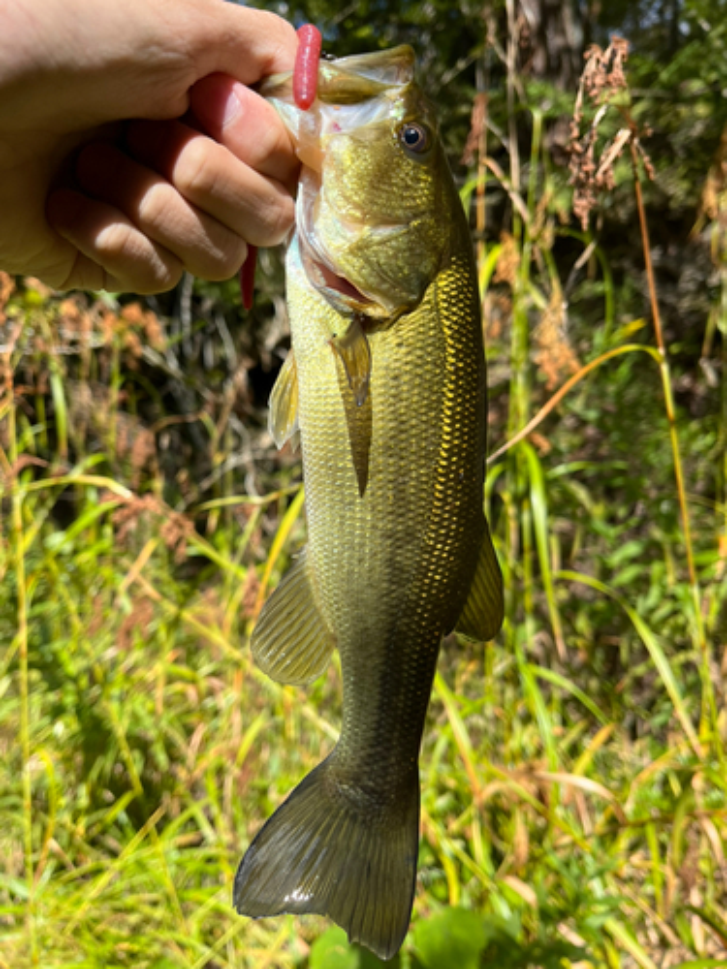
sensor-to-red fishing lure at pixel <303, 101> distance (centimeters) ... 26.3
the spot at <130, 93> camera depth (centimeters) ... 29.4
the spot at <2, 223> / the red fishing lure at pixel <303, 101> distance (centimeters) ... 15.4
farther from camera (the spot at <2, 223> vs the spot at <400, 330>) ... spot at <2, 223>
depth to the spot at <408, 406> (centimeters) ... 27.1
